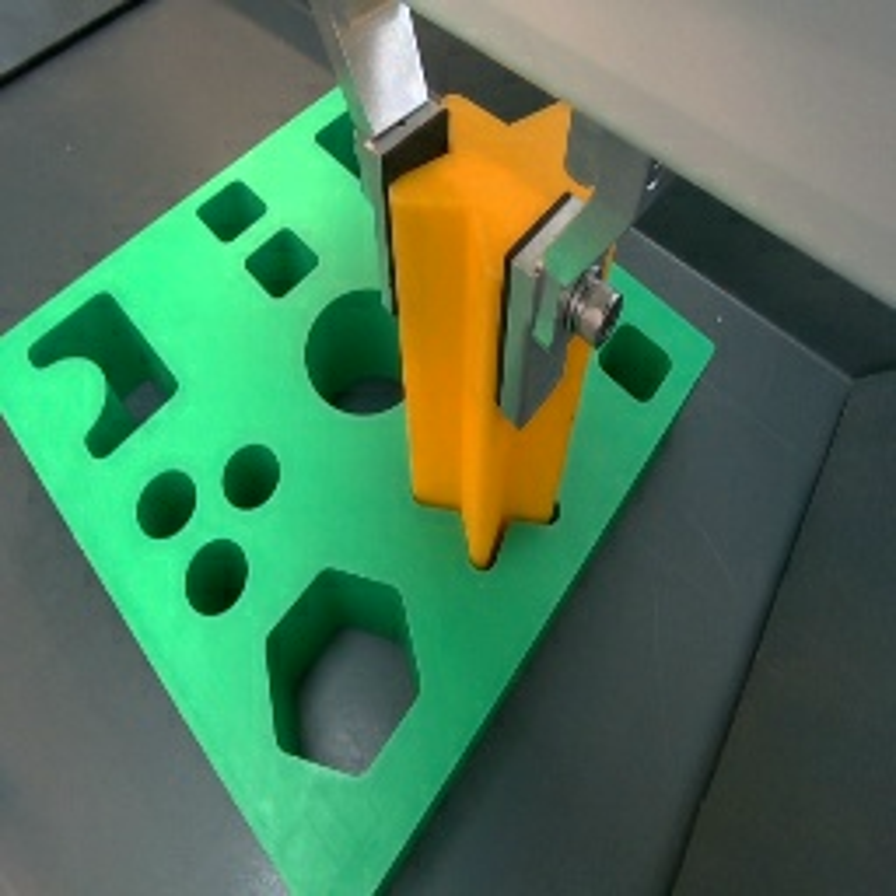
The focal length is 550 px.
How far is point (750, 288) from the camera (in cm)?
31.9
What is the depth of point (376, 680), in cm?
23.5
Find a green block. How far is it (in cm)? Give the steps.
Location: (183, 407)
Edge pixels: (37, 316), (541, 633)
Size in pixels = √((541 - 37)² + (633 - 316)²) = 595 px
True size ≈ 24.2 cm
Depth = focal length · true size / size in pixels = 550 · 24.2 / 595 = 22.4 cm
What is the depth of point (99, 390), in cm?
22.9
